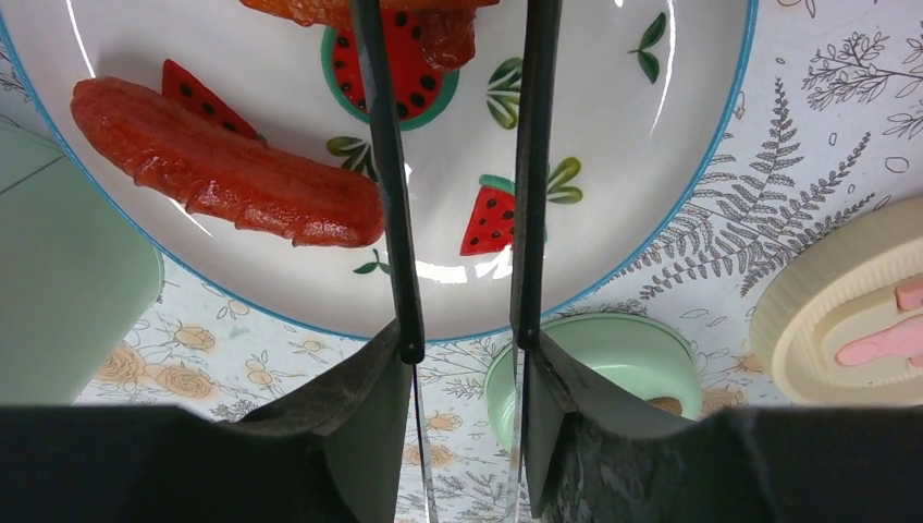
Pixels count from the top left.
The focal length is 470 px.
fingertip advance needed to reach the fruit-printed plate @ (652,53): 2.2 in
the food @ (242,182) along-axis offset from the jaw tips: 1.1 in
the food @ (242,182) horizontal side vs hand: Left
